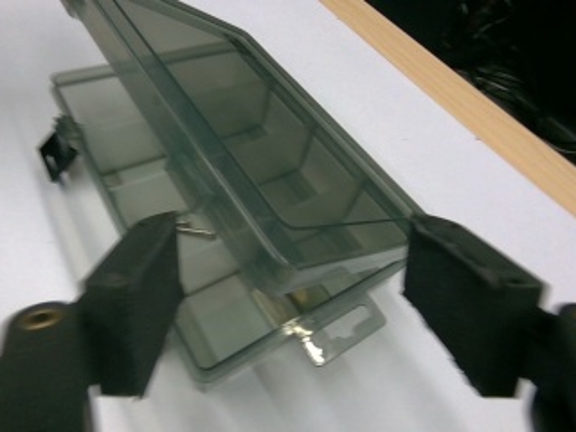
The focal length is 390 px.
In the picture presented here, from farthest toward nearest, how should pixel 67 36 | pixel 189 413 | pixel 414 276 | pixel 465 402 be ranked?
pixel 67 36 > pixel 465 402 > pixel 189 413 > pixel 414 276

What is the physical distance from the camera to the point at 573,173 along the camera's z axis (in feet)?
1.227

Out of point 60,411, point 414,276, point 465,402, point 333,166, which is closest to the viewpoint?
point 60,411

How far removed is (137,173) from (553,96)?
74.85 inches

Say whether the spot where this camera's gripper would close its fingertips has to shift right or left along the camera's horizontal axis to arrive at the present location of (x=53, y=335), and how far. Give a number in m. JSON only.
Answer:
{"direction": "left", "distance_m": 0.038}

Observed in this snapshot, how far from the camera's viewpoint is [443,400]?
7.85 inches

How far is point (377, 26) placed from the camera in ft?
1.556

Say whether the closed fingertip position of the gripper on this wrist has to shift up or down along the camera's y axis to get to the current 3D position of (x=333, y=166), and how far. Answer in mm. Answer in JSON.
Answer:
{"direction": "up", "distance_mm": 37}

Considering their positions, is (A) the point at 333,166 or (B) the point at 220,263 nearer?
(B) the point at 220,263

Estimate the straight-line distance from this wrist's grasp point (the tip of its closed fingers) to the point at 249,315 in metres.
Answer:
0.103

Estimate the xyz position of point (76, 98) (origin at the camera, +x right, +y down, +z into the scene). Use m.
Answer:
(-0.129, -0.072, 0.229)

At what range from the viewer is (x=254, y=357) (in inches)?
6.15

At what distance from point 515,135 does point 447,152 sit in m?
0.121

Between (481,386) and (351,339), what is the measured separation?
9.8 cm

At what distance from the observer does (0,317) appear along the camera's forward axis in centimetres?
17.4

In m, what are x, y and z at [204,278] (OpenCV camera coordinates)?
(-0.045, 0.033, 0.208)

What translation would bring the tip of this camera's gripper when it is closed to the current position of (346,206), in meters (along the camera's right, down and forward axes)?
(0.031, -0.012, 0.107)

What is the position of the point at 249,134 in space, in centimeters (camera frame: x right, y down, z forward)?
(-2.9, -6.0, 28.6)

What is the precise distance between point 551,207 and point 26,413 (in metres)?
0.346

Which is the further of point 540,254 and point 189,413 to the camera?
point 540,254

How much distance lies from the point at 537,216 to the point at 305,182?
0.173m

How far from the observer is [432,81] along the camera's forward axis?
1.388 ft

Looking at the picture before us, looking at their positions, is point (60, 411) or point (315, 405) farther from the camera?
point (315, 405)

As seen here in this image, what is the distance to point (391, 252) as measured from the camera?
0.191m

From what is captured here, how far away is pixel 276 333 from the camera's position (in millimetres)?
159

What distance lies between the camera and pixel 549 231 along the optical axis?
28.9 centimetres

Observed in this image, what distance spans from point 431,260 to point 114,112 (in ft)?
0.764
